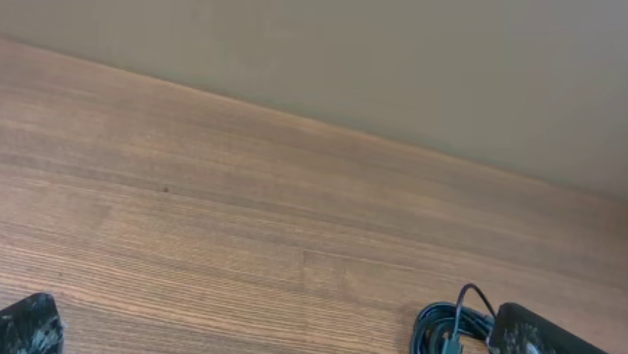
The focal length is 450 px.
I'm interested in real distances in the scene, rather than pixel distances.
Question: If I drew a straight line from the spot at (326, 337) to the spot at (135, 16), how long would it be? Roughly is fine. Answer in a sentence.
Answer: That's roughly 18 in.

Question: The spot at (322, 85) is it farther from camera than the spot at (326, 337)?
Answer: Yes.

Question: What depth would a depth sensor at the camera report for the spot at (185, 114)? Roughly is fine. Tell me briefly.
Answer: Approximately 21 in.

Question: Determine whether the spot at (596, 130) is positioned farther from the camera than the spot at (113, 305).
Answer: Yes.

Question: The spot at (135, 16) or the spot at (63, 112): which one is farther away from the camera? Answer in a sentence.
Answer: The more distant is the spot at (135, 16).

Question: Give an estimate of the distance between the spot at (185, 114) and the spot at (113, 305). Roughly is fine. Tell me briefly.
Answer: ~11 in

